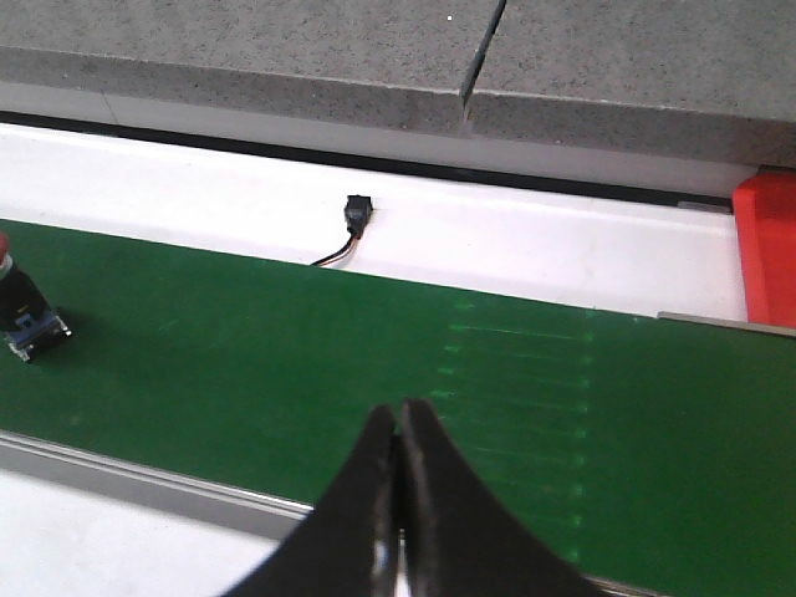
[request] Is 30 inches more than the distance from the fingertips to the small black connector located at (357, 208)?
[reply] Yes.
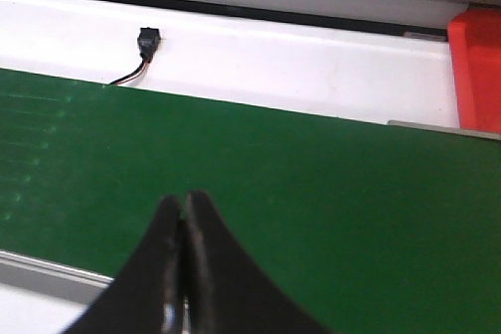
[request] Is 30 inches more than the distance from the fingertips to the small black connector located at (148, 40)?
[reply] Yes.
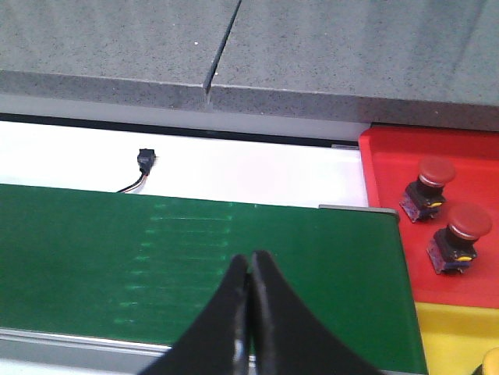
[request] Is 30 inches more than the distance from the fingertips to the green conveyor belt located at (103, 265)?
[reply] Yes.
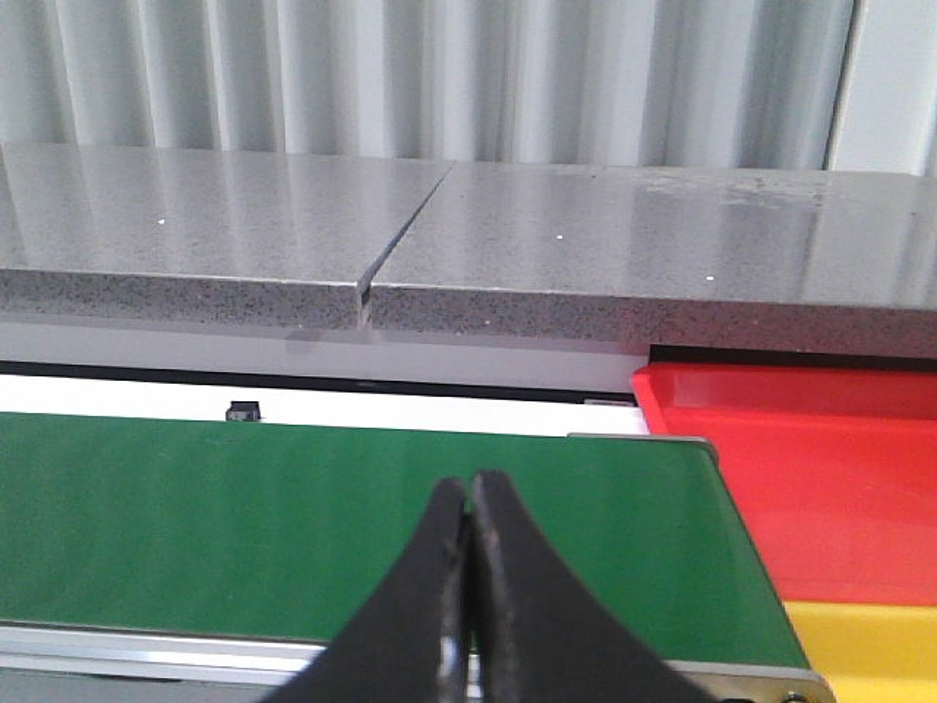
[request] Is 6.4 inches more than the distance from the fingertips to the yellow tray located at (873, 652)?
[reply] No.
